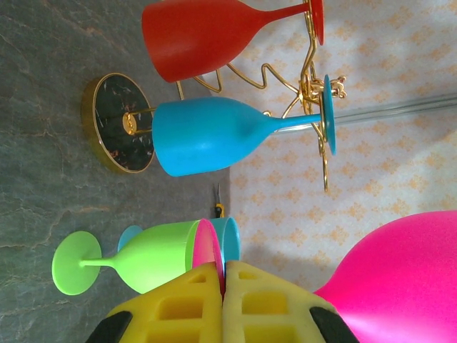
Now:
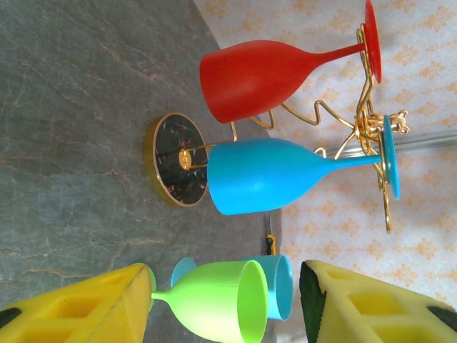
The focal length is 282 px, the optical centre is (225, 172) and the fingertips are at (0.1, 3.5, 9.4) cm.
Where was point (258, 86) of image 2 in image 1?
[204, 42]
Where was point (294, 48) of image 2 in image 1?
[240, 3]
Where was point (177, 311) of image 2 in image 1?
[124, 276]
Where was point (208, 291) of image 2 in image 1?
[156, 251]
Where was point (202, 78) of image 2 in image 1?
[144, 30]
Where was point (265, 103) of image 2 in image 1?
[212, 61]
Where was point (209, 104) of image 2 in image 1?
[153, 59]
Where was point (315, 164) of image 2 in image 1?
[260, 122]
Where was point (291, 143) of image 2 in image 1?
[236, 101]
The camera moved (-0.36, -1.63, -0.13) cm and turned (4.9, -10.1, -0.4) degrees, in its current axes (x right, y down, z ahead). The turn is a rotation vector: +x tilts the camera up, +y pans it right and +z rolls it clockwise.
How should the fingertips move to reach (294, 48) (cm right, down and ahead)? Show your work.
In image 1: (240, 3)
Lens distortion: small
Without the rotation = (240, 3) rotated by (-4.9, 10.1, 0.4) degrees = (290, 31)
Shift in y = 31 - 48 = -17 px
Pixels from centre = 31 - 172 = -141 px
Depth = (focal length * move down - pixels from centre * move ahead) / shift = (282 * (-1.63) - (-141) * (-0.13)) / (-17) = (-459.66 - 18.33) / (-17) = -477.99 / (-17) = 28.1 cm
Right of the camera = (x - centre x) * depth / focal length = (294 - 225) * 28.1 / 282 = 6.9 cm
Down from the camera = (y - centre y) * depth / focal length = (48 - 172) * 28.1 / 282 = -12.4 cm
From the fingertips = (right, down, depth) - fingertips = (6.9, -12.4, 28.1) - (0.1, 3.5, 9.4) = (6.8, -15.9, 18.7) cm
Between the fingers? no
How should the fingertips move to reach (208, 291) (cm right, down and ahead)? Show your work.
In image 1: (156, 251)
Lens distortion: small
Without the rotation = (156, 251) rotated by (-4.9, 10.1, 0.4) degrees = (205, 275)
Shift in y = 275 - 291 = -16 px
Pixels from centre = 275 - 172 = 103 px
Depth = (focal length * move down - pixels from centre * move ahead) / shift = (282 * (-1.63) - 103 * (-0.13)) / (-16) = (-459.66 - (-13.39)) / (-16) = -446.27 / (-16) = 27.9 cm
Right of the camera: about -1.6 cm
Down from the camera: about 11.9 cm
From the fingertips = (right, down, depth) - fingertips = (-1.6, 11.9, 27.9) - (0.1, 3.5, 9.4) = (-1.7, 8.4, 18.5) cm
Between the fingers? no
